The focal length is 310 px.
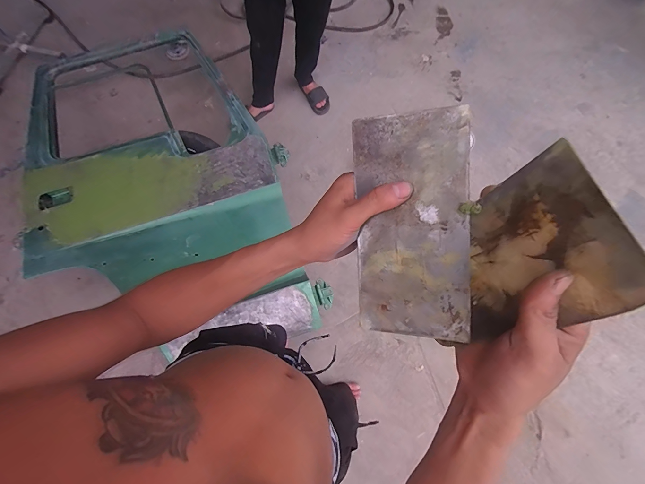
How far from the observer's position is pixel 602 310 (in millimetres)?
183

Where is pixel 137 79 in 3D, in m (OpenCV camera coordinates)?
(-0.984, -0.866, 1.631)

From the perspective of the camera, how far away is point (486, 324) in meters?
0.251

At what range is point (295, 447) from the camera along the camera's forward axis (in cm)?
32.2

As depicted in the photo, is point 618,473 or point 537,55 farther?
point 537,55

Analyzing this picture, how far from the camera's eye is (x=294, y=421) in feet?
1.145

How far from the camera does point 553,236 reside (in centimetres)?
20.3

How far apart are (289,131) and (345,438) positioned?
1.496m

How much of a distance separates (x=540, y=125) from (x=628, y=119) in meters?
0.494

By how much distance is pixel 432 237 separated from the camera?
0.271m

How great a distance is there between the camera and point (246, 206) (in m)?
1.274

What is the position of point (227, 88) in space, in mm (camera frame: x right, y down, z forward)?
(-471, -758, 1512)

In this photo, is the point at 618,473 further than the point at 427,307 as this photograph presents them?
Yes

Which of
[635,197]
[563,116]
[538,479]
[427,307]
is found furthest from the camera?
[563,116]

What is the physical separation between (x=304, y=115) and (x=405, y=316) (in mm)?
1598

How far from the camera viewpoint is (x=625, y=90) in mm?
1733

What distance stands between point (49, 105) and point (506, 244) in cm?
207.3

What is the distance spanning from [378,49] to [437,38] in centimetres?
39.9

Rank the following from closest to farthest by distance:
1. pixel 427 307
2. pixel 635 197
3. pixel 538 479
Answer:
1. pixel 427 307
2. pixel 538 479
3. pixel 635 197

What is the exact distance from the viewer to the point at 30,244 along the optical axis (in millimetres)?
1181

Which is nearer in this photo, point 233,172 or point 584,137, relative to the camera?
point 233,172

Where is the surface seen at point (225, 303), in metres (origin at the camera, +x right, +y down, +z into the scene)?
(-0.111, 0.071, 0.351)

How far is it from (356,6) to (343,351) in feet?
6.875
